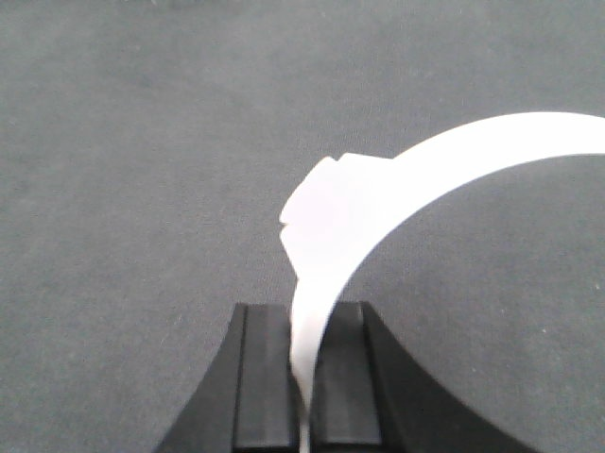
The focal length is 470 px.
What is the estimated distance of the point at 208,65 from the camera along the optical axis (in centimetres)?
59.9

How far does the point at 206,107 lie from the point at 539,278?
38.6cm

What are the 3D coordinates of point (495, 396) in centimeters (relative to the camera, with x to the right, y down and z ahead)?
(12.3, 11.7, 29.9)

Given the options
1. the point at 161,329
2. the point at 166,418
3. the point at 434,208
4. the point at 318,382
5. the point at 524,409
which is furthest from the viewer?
the point at 434,208

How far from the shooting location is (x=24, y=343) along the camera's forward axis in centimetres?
37.7

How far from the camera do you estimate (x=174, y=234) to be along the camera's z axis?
427 millimetres

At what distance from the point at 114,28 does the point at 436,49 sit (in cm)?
46.3

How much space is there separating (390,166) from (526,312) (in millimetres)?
279

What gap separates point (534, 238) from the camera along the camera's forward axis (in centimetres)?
36.7

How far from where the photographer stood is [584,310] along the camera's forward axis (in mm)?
325

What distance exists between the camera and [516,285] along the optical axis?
1.130 feet

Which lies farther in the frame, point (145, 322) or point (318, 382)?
point (145, 322)

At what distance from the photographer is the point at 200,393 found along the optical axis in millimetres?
84

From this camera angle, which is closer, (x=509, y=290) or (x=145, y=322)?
(x=509, y=290)

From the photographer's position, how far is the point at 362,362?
0.301ft

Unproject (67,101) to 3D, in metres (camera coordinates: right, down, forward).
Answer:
(-0.293, -0.140, 0.595)

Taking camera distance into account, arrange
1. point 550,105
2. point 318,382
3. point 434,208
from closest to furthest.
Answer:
point 318,382
point 434,208
point 550,105

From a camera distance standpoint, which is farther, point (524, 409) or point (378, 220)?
point (524, 409)

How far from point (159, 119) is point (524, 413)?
17.93 inches

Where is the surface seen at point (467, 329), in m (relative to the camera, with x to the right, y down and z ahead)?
(0.116, 0.082, 0.329)

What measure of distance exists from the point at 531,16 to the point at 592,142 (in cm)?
54.2

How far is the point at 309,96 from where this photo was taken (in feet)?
1.73

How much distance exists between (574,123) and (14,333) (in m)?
0.42
